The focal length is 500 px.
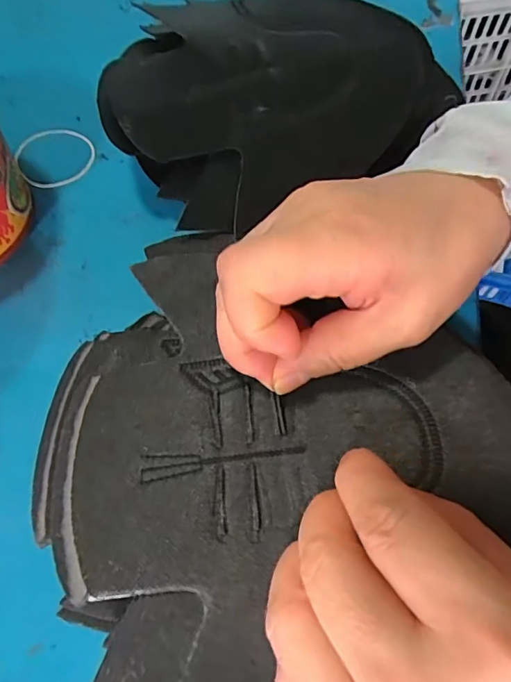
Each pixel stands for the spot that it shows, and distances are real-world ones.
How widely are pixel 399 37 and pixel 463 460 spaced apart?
289mm

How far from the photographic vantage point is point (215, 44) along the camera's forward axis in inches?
12.73

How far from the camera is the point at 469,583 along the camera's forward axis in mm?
126

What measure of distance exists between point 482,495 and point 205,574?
11.0 centimetres

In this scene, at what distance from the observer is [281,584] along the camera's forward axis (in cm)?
15.7

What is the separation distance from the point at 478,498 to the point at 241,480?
92 millimetres

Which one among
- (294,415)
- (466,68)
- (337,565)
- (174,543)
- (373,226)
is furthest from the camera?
(466,68)

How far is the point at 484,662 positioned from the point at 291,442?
0.101 m

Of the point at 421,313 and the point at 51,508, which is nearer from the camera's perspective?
the point at 421,313

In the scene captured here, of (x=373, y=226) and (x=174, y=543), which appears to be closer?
(x=373, y=226)

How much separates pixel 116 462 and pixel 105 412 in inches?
0.96

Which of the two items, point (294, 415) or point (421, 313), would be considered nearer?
point (421, 313)

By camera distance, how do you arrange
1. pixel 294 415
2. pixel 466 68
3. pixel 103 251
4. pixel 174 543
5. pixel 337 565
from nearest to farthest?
pixel 337 565
pixel 174 543
pixel 294 415
pixel 103 251
pixel 466 68

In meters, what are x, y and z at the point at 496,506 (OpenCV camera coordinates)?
(0.092, 0.064, 0.194)

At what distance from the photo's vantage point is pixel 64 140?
0.358 m

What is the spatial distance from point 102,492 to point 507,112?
22.9cm

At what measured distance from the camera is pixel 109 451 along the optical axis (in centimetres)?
21.0

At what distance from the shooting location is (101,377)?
227 mm

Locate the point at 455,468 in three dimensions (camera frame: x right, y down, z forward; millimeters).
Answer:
(79, 51, 200)

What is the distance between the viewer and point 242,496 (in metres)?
0.196

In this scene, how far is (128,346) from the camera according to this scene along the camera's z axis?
0.762 ft

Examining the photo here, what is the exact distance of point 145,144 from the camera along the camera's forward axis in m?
0.285

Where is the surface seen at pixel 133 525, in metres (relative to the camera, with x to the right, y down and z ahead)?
(-0.047, 0.070, 0.192)
